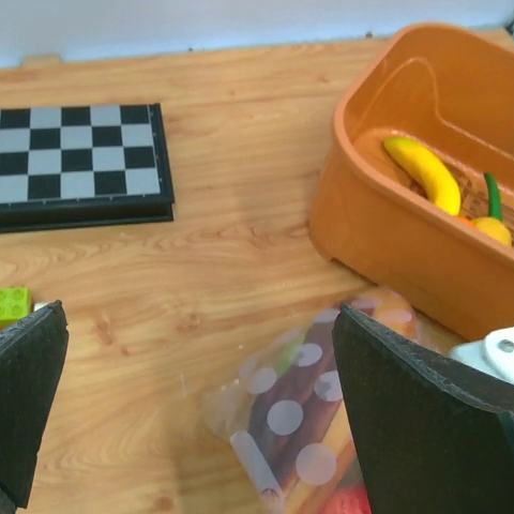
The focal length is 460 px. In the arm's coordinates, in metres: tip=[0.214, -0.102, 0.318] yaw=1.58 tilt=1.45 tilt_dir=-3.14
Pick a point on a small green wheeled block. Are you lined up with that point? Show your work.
Small green wheeled block: at (10, 305)
Where the gripper would land if lowered vertically: (173, 464)
Gap right in the image: about -0.156 m
Gap up in the image: about 0.124 m
Image right, in the arm's axes = (cos(yaw), sin(yaw)) = (cos(1.58), sin(1.58)) = (-0.009, 1.000)
Image up, in the arm's axes = (-sin(yaw), cos(yaw)) = (-1.000, -0.009)
Move = gap right * image right + gap up * image up = -0.156 * (-0.009, 1.000) + 0.124 * (-1.000, -0.009) = (-0.123, -0.157) m
Target = tip + move = (0.214, -0.102) + (-0.123, -0.157) = (0.091, -0.259) m
Length of the move = sqrt((-0.123)^2 + (-0.157)^2) = 0.199 m
Lined up (within 0.02 m)? 0.199 >= 0.02, so no
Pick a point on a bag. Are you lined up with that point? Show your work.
Bag: at (299, 407)
Where the gripper would land if lowered vertically: (173, 464)
Gap right in the image: about 0.079 m
Gap up in the image: about 0.017 m
Image right, in the arm's axes = (cos(yaw), sin(yaw)) = (cos(1.58), sin(1.58)) = (-0.009, 1.000)
Image up, in the arm's axes = (-sin(yaw), cos(yaw)) = (-1.000, -0.009)
Move = gap right * image right + gap up * image up = 0.079 * (-0.009, 1.000) + 0.017 * (-1.000, -0.009) = (-0.018, 0.079) m
Target = tip + move = (0.214, -0.102) + (-0.018, 0.079) = (0.196, -0.023) m
Length of the move = sqrt((-0.018)^2 + 0.079^2) = 0.081 m
Lined up (within 0.02 m)? 0.081 >= 0.02, so no
